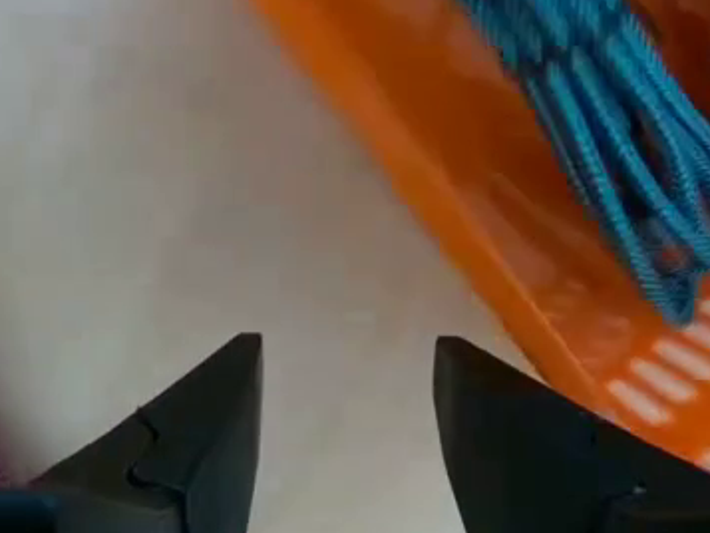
estimated depth of pixel (422,472):
157 millimeters
estimated depth of pixel (329,154):
130 millimeters
estimated depth of pixel (535,301):
140 millimeters
estimated depth of pixel (275,74):
122 millimeters
estimated depth of pixel (60,116):
112 millimeters
estimated depth of pixel (199,259):
127 millimeters
pixel (309,355) z distance from camera:
140 millimeters
